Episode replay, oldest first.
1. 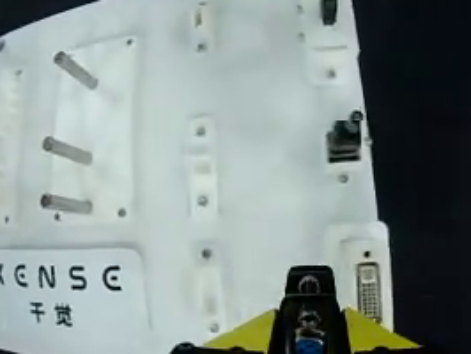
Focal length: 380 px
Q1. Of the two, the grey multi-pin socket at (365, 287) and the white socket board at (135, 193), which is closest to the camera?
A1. the grey multi-pin socket

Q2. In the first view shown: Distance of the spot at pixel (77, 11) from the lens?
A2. about 25.8cm

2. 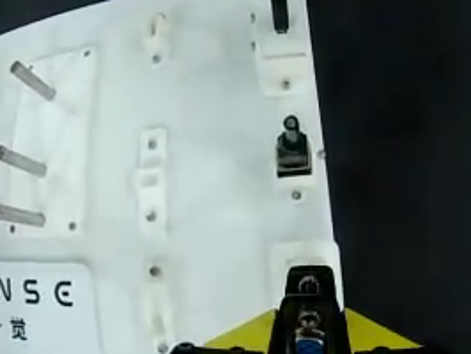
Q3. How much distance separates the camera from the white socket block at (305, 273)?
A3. about 11.8cm

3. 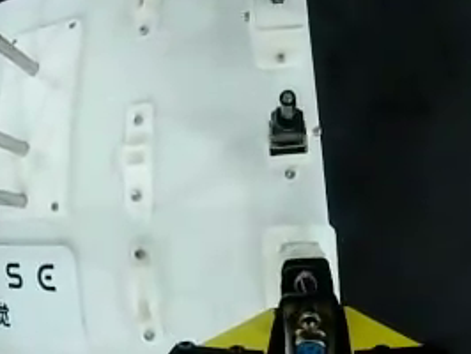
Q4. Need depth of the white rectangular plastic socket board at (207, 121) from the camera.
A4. about 19.2cm

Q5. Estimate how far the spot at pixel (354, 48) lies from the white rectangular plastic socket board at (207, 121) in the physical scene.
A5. about 9.1cm

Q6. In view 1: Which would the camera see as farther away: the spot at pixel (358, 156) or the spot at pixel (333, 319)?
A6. the spot at pixel (358, 156)

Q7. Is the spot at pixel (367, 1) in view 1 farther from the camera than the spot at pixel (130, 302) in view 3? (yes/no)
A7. yes

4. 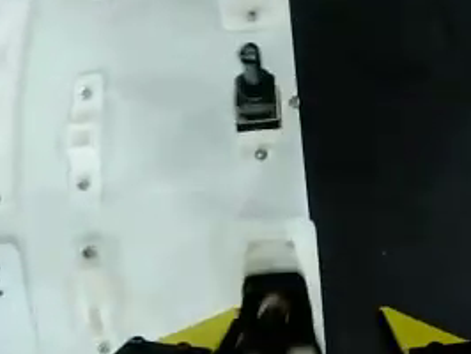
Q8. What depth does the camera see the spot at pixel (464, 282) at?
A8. about 14.5cm

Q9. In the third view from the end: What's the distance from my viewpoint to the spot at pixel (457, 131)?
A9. about 19.3cm

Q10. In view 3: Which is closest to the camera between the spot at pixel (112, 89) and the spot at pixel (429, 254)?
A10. the spot at pixel (429, 254)

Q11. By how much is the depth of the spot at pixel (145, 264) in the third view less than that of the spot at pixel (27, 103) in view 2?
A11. 4.4cm

